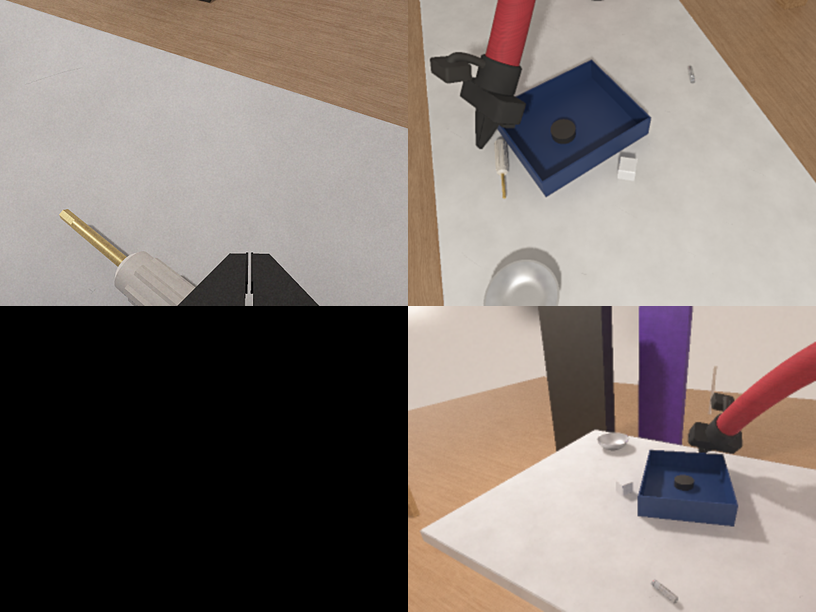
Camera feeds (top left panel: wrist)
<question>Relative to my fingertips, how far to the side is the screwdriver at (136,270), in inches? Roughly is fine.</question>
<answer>left 2 in</answer>
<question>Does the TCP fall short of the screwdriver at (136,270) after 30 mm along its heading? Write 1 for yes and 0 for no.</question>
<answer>0</answer>
